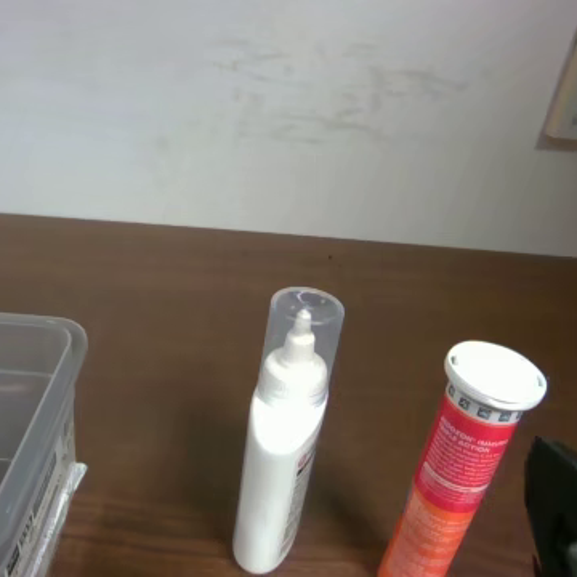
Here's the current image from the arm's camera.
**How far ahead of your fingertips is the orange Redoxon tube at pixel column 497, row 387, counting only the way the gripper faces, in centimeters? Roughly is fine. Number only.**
8

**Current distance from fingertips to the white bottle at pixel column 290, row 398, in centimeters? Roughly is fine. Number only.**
12

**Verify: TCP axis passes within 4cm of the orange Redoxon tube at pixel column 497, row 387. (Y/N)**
N.

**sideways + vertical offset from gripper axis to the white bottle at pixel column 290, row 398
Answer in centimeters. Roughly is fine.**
right: 2, down: 6

